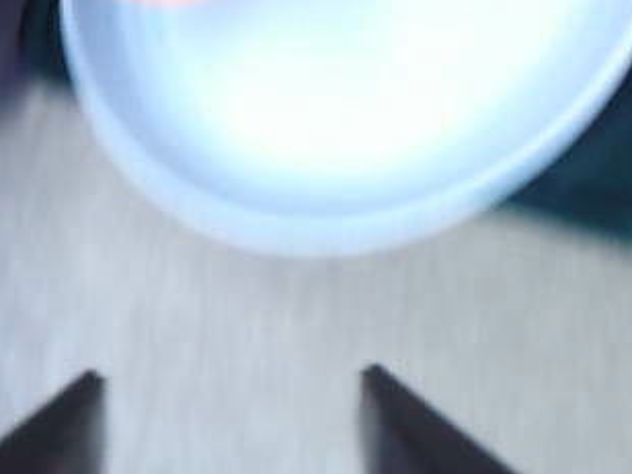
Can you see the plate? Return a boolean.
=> True
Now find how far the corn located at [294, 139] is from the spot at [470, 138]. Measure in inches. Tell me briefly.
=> I don't see the corn anywhere in the frame.
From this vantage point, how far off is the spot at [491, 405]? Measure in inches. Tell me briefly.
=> Roughly 11.3 inches.
